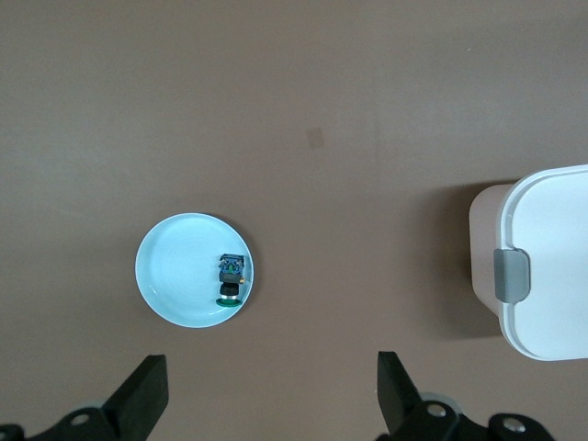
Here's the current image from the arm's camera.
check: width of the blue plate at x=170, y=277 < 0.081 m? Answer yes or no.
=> no
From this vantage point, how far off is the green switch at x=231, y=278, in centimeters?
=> It's 54.1 cm away.
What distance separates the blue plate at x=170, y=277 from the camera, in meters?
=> It's 0.567 m away.
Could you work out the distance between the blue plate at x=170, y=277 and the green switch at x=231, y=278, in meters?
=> That's roughly 0.107 m.
